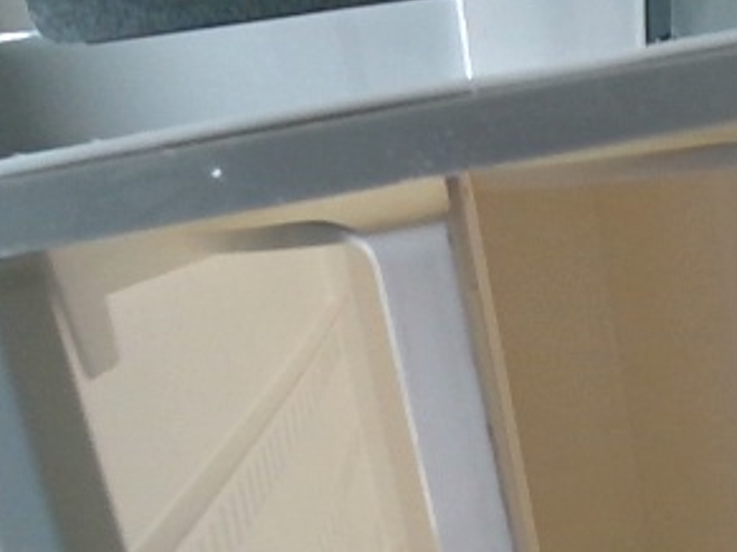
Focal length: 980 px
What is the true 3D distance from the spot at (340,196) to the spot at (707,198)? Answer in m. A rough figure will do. about 0.07 m
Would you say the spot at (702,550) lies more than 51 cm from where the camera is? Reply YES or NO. NO
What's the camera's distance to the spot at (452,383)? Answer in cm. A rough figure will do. about 15 cm
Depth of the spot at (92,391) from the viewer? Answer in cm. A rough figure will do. about 17 cm
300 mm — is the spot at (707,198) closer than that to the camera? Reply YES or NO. YES
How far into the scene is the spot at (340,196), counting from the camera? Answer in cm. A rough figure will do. about 14 cm
